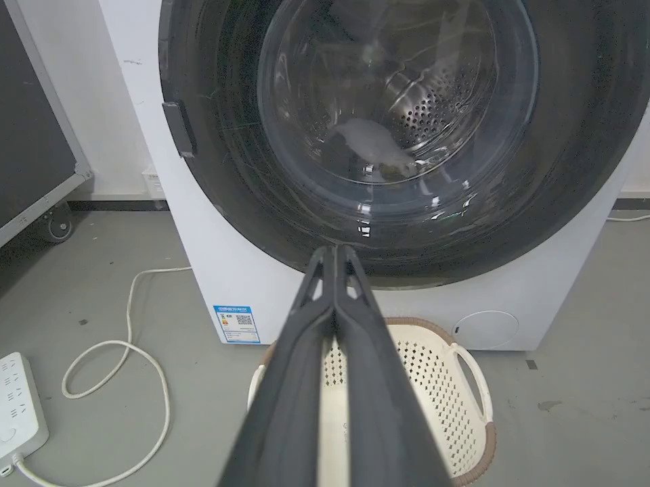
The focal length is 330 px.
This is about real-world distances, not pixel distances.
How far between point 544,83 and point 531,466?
550 millimetres

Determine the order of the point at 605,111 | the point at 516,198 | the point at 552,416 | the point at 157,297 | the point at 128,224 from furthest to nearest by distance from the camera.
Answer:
1. the point at 128,224
2. the point at 157,297
3. the point at 552,416
4. the point at 516,198
5. the point at 605,111

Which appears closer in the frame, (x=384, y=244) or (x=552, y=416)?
(x=384, y=244)

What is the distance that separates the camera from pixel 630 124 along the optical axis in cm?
30.1

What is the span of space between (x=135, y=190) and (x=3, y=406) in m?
0.744

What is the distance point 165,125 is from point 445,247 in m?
0.387

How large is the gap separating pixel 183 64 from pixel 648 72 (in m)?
0.450

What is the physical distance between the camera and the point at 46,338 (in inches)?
30.53

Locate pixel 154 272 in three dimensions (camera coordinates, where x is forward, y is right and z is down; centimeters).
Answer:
(93.2, -47.2, 8.2)

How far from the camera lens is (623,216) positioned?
96.1 cm

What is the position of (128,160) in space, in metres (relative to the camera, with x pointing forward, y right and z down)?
(1.096, -0.647, -0.273)

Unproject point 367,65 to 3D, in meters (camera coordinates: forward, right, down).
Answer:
(0.383, 0.050, -0.211)

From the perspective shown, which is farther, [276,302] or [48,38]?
[48,38]

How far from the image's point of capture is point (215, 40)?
1.088 ft

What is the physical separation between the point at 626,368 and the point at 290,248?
2.250 feet

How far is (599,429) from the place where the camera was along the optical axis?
519 millimetres

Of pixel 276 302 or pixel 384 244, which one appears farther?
pixel 276 302

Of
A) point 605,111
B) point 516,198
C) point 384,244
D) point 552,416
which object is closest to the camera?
point 605,111

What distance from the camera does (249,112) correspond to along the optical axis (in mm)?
390

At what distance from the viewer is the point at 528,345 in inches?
23.79

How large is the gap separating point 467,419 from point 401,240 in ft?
0.872

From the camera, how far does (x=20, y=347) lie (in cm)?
75.8

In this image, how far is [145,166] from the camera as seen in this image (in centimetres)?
110.0
